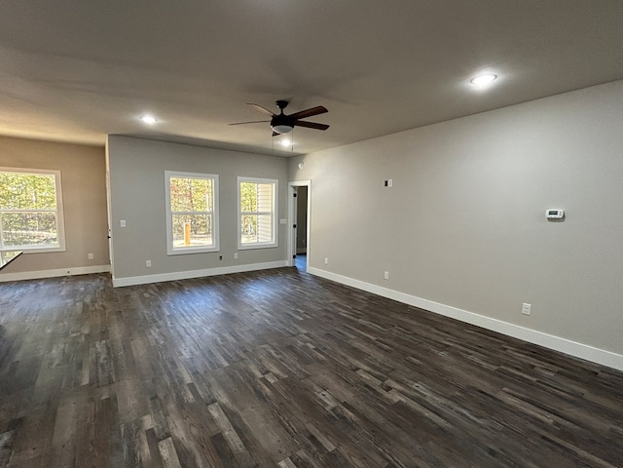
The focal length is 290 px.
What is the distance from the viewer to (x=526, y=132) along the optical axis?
10.9ft

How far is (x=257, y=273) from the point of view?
6.68 metres

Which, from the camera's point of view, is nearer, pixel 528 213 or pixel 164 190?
pixel 528 213

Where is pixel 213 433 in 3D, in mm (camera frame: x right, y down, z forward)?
(-656, 1334, 1949)

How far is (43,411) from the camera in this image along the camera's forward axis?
213cm

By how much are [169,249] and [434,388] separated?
5.27 metres

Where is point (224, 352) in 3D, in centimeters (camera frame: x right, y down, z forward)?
(-91, 124, 304)

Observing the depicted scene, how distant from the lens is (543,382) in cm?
259

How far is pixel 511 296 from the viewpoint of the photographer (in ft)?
11.5

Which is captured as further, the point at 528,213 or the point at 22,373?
the point at 528,213

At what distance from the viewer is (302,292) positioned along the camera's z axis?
5203 millimetres

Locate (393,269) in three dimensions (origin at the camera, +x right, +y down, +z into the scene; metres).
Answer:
(1.38, 0.60, 4.89)

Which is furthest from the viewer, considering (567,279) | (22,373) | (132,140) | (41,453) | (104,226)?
(104,226)

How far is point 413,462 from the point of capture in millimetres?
1751

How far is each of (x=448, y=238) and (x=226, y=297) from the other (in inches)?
141

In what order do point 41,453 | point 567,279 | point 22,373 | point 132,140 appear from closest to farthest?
point 41,453, point 22,373, point 567,279, point 132,140

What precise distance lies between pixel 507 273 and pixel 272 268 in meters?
4.99

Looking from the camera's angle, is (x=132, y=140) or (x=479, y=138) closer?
(x=479, y=138)

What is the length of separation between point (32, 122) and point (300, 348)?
200 inches

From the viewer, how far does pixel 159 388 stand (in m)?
2.43

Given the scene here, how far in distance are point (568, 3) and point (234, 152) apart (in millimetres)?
5750

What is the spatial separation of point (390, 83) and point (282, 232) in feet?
16.6

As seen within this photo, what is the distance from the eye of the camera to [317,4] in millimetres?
1710
